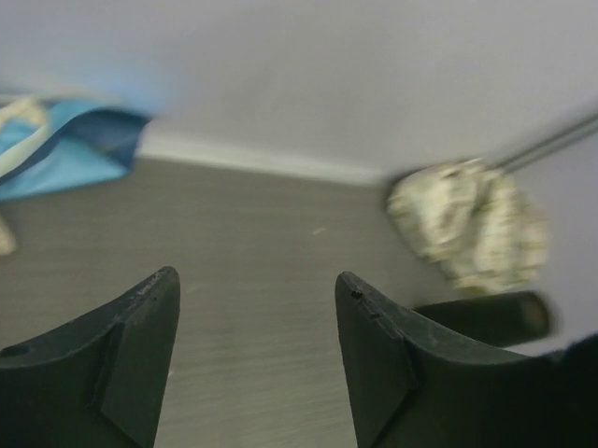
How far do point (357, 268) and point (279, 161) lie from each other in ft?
0.81

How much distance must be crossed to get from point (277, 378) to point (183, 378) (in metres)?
0.15

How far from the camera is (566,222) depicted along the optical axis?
0.78m

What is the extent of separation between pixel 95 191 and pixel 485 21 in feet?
1.84

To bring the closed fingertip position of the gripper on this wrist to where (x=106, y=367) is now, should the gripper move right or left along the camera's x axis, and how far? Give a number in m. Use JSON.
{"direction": "left", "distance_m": 0.022}

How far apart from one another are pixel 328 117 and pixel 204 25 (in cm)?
25.6

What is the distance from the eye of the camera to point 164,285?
0.403ft

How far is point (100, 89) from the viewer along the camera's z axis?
494 millimetres

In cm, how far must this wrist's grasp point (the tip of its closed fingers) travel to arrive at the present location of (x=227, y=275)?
49.4

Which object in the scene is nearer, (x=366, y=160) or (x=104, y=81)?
(x=104, y=81)

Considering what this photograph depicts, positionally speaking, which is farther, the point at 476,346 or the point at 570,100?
the point at 570,100

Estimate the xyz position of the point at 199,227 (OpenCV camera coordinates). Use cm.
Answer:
(-16.0, 0.5, 63.5)

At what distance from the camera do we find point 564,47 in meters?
0.57

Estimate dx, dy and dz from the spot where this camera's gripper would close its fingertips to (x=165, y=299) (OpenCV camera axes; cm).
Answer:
(-2.6, 0.5, -2.3)

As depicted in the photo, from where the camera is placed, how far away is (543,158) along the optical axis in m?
0.82

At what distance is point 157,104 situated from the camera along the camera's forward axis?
1.764ft

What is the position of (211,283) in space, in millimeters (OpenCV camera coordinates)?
(-135, 91, 610)

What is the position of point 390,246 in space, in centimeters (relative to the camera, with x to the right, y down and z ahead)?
(18.3, 4.7, 84.3)

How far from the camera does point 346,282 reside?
0.446 ft

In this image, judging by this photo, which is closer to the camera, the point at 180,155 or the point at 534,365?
the point at 534,365

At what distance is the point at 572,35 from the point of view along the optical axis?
0.56 metres

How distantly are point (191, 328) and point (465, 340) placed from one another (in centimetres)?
53.6

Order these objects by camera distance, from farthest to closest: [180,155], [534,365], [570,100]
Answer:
[570,100] > [180,155] > [534,365]

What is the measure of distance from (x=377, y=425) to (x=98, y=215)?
1.830ft

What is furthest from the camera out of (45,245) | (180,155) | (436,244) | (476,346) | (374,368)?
(436,244)

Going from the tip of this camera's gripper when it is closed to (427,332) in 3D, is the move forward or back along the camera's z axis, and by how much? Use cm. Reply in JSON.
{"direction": "back", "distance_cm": 6.3}

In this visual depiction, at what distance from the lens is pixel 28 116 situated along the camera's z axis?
473 millimetres
